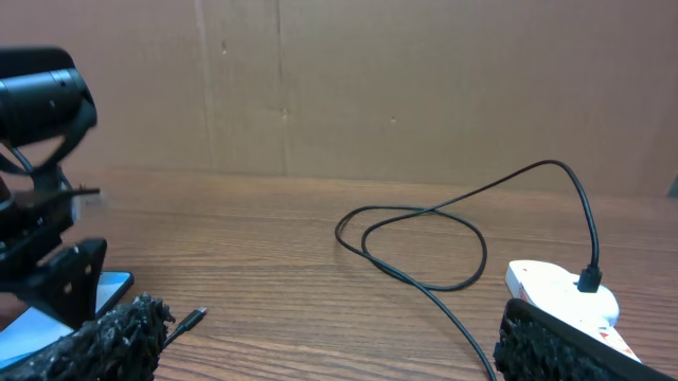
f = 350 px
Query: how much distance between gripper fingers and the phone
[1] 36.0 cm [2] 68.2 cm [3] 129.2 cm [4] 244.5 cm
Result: 1
